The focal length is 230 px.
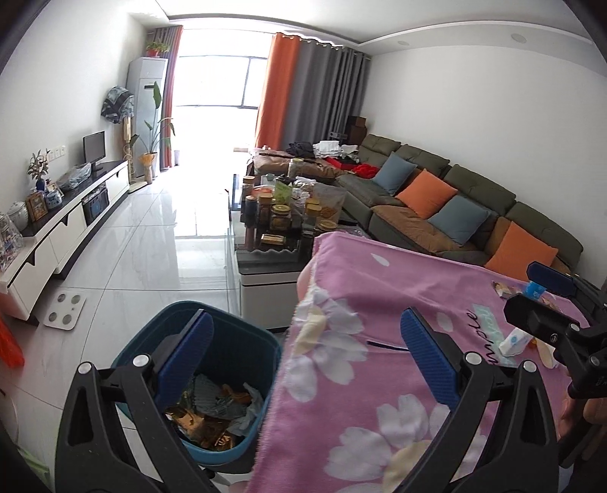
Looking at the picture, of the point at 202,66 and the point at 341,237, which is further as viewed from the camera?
the point at 202,66

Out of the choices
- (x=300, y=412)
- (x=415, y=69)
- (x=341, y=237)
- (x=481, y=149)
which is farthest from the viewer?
(x=415, y=69)

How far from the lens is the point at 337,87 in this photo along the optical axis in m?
3.151

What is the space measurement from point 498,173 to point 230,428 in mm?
2330

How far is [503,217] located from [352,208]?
132.9cm

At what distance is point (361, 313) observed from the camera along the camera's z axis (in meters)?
0.273

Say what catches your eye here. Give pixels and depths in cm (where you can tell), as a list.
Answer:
- green sofa [455, 190]: 158.5 cm
- white TV cabinet [68, 231]

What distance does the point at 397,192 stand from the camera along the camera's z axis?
6.860ft

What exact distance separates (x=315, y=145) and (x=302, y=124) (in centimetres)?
76.6

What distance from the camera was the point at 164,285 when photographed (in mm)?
1162

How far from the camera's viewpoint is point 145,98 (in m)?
1.997

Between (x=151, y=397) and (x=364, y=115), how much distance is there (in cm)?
415.3

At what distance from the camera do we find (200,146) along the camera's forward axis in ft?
11.966

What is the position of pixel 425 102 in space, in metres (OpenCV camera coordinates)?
(1.442, -1.729, 2.140)

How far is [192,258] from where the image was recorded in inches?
56.28

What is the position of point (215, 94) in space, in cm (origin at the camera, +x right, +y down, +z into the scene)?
(-158.5, -266.3, 325.0)

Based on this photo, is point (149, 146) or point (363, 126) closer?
point (149, 146)

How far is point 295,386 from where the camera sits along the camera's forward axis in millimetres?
178
